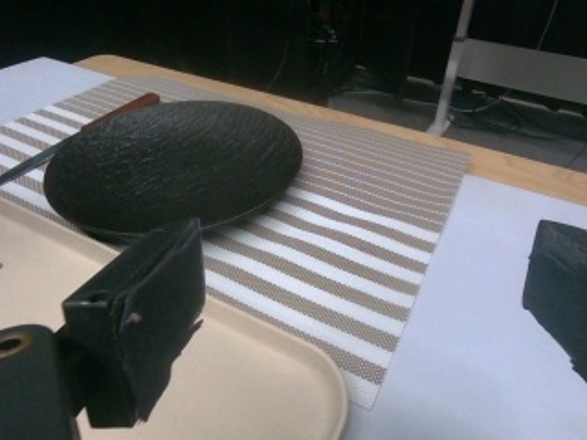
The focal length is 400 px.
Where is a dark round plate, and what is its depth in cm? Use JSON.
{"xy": [188, 160], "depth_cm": 35.7}
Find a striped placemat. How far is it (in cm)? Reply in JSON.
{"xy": [318, 266], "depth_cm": 27.8}
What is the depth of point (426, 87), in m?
2.087
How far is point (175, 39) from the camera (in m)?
1.488
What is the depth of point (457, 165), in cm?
38.7
